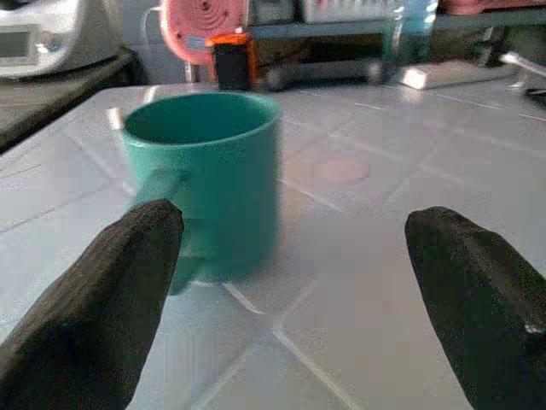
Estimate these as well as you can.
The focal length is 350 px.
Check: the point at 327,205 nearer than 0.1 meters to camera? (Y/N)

N

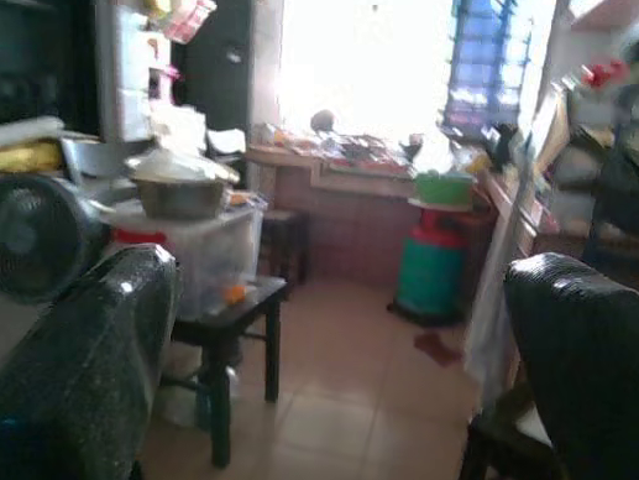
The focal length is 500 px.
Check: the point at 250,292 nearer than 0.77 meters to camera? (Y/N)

N

